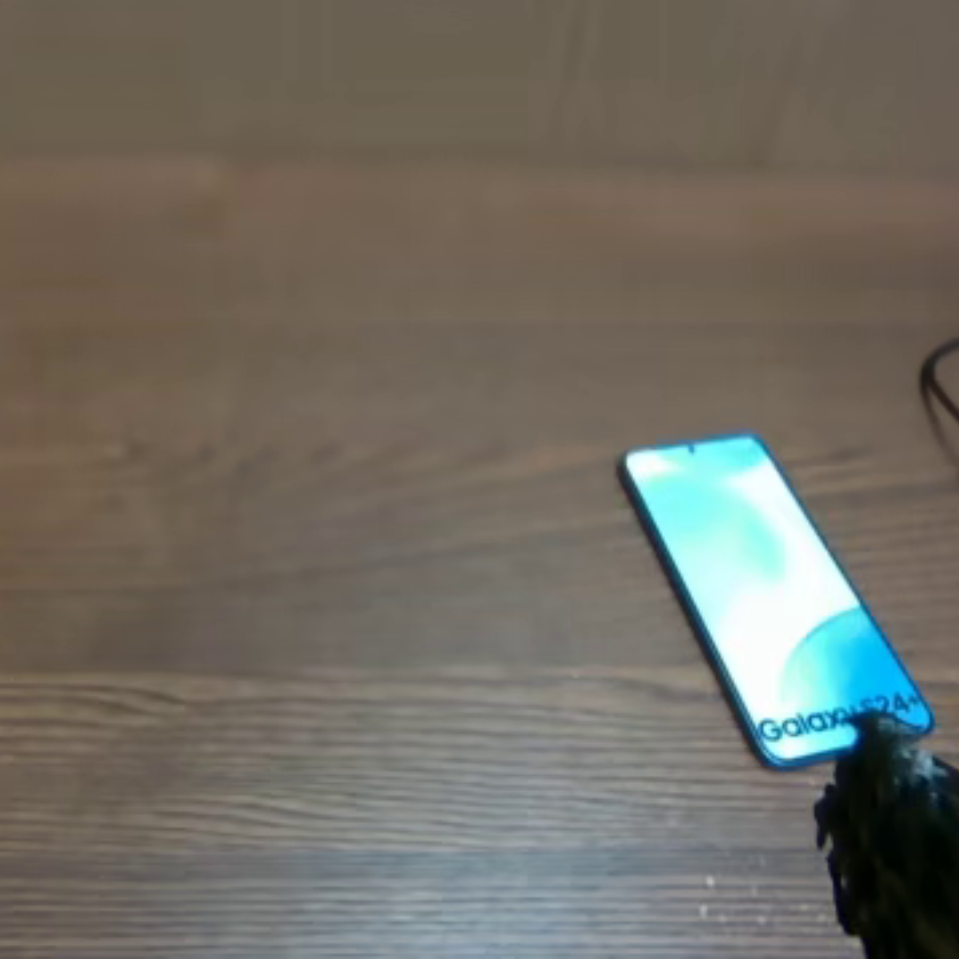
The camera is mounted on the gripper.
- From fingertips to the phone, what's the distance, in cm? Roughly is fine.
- 32 centimetres.
